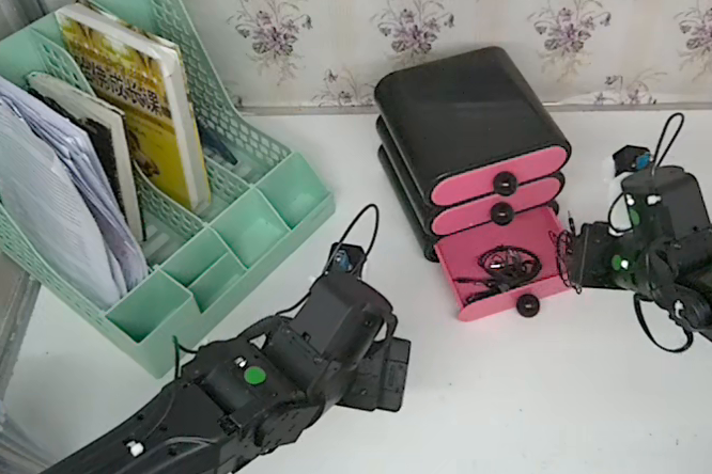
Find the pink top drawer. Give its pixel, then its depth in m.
(461, 189), 0.930 m
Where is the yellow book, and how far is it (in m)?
(146, 75), 0.922 m
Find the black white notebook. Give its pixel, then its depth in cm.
(105, 126), 92.1 cm
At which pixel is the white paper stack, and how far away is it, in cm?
(68, 209), 86.2 cm
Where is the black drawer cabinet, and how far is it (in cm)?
(440, 115), 99.7 cm
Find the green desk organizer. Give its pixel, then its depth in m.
(118, 157), 0.954 m
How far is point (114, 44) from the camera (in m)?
0.928
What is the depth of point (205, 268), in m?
0.976
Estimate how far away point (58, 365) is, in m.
1.000
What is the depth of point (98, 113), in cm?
93.2
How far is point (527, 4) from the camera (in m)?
1.139
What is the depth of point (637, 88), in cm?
126.2
